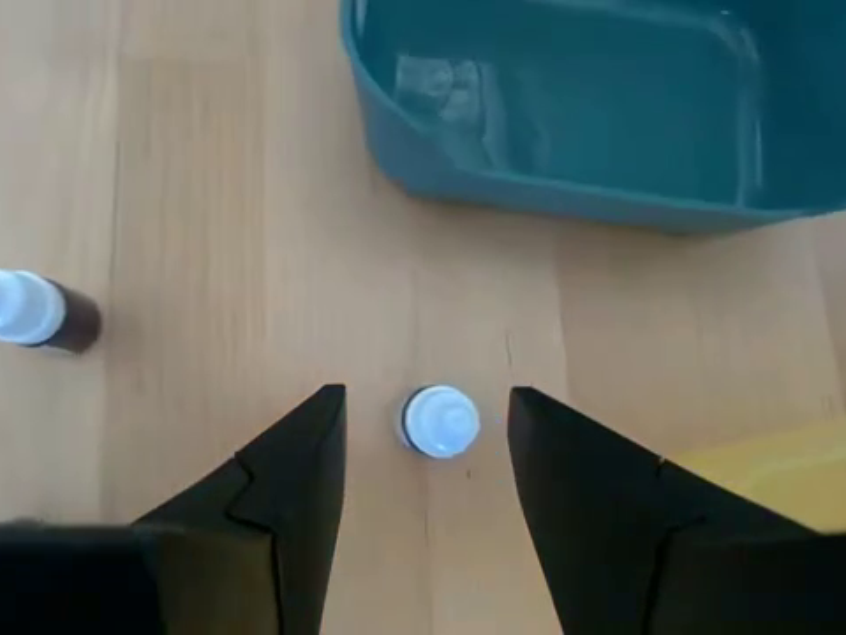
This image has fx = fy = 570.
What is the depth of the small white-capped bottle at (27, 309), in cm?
14.2
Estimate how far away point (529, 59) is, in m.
0.197
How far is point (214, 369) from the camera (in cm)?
17.2
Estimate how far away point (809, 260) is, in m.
0.195
